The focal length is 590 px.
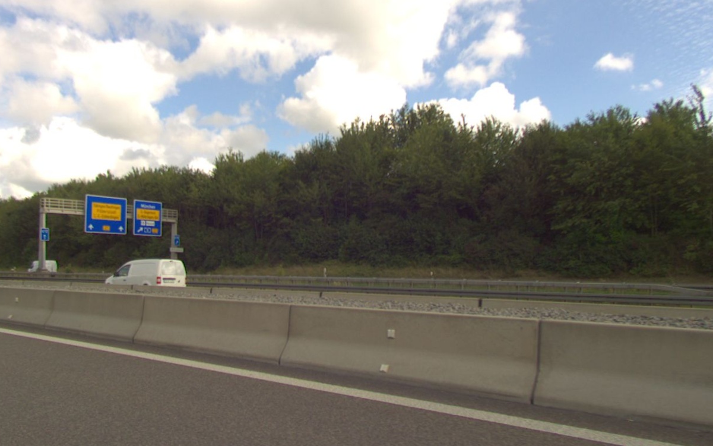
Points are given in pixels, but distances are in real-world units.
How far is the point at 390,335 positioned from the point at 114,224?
6414 cm

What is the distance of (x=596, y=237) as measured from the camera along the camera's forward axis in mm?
45928

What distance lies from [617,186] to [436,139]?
2157 cm

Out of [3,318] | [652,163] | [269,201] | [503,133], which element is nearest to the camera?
[3,318]

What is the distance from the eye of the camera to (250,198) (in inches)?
2708

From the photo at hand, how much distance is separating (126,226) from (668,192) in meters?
53.2

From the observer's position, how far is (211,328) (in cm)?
915

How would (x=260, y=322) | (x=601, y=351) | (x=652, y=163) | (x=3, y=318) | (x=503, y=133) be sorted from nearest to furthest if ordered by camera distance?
(x=601, y=351), (x=260, y=322), (x=3, y=318), (x=652, y=163), (x=503, y=133)

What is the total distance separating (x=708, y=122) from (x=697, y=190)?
15.7ft

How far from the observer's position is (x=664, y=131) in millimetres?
45436

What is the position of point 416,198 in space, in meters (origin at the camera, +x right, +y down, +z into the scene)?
(5.41, -2.19, 55.31)

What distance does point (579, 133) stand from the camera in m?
47.8

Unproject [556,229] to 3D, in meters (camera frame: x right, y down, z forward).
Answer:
(15.11, 0.52, 46.92)

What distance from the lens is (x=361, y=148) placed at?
6262 cm

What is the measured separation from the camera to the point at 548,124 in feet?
179

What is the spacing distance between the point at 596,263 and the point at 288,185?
3357 centimetres

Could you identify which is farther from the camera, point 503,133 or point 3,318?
point 503,133

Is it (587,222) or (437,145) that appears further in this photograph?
(437,145)

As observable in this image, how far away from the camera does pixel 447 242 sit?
54.9 metres

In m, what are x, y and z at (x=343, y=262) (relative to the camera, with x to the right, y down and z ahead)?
(-1.39, 3.97, 60.40)

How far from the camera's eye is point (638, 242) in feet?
148

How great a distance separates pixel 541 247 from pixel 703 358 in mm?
45130
